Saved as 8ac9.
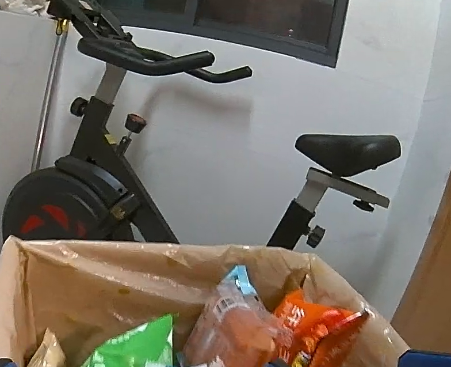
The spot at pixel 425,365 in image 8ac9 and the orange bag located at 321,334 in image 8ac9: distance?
10.0 centimeters

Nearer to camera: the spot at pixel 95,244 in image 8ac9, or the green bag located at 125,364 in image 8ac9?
The green bag located at 125,364 in image 8ac9

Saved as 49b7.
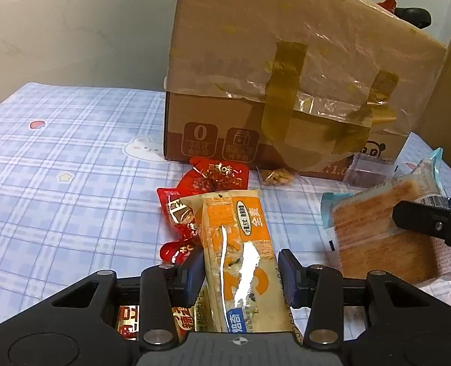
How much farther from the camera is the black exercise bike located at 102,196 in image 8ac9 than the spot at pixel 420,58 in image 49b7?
100.0 centimeters

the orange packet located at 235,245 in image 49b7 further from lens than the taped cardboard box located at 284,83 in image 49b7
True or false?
False

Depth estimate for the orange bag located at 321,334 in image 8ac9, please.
30.9 centimeters

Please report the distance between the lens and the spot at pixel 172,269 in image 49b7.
9.9 centimeters

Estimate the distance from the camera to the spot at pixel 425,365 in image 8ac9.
22.5 centimeters

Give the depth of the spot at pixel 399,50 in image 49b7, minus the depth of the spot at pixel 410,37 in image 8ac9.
-91.7 centimeters

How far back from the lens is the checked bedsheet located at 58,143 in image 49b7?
31.8 centimeters

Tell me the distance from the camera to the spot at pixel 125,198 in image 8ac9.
121.1 centimeters

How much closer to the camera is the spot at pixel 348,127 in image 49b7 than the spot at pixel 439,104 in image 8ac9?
77.0 centimeters

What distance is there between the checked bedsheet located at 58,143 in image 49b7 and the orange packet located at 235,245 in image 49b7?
30.0 centimeters

